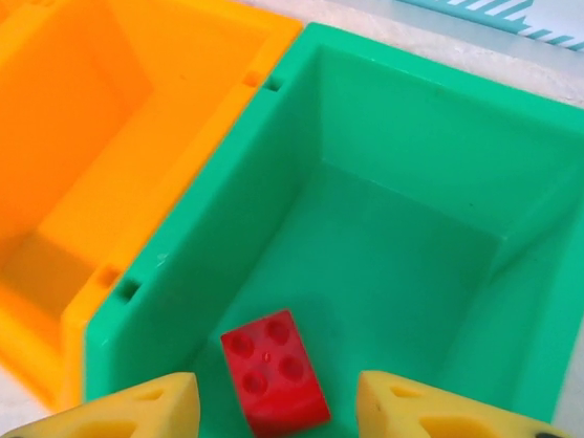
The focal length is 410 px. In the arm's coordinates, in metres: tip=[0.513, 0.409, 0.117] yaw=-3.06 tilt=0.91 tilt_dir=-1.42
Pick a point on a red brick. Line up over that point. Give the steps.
Red brick: pixel (275, 375)
Where the gripper would land: (295, 412)
Gap right in the image ~ -0.007 m
Gap up in the image ~ 0.014 m
Image right, in the arm's axes = (cos(yaw), sin(yaw)) = (cos(-3.06), sin(-3.06)) = (-0.997, -0.082)
Image up, in the arm's axes = (-sin(yaw), cos(yaw)) = (0.082, -0.997)
Move = gap right * image right + gap up * image up = -0.007 * (-0.997, -0.082) + 0.014 * (0.082, -0.997) = (0.008, -0.013) m
New position = tip + move = (0.513, 0.409) + (0.008, -0.013) = (0.521, 0.396) m
Length of the move = sqrt(0.008**2 + (-0.013)**2) = 0.015 m
Lined up before moving (within 0.02 m)? 0.015 < 0.02, so yes
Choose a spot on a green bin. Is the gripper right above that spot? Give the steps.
Green bin: pixel (411, 195)
Where the gripper would land: (295, 412)
Gap right in the image ~ 0.060 m
Gap up in the image ~ 0.098 m
Image right, in the arm's axes = (cos(yaw), sin(yaw)) = (cos(-3.06), sin(-3.06)) = (-0.997, -0.082)
Image up, in the arm's axes = (-sin(yaw), cos(yaw)) = (0.082, -0.997)
Move = gap right * image right + gap up * image up = 0.060 * (-0.997, -0.082) + 0.098 * (0.082, -0.997) = (-0.052, -0.103) m
New position = tip + move = (0.513, 0.409) + (-0.052, -0.103) = (0.461, 0.306) m
Length of the move = sqrt((-0.052)**2 + (-0.103)**2) = 0.115 m
Lined up (within 0.02 m)? 0.115 >= 0.02, so no
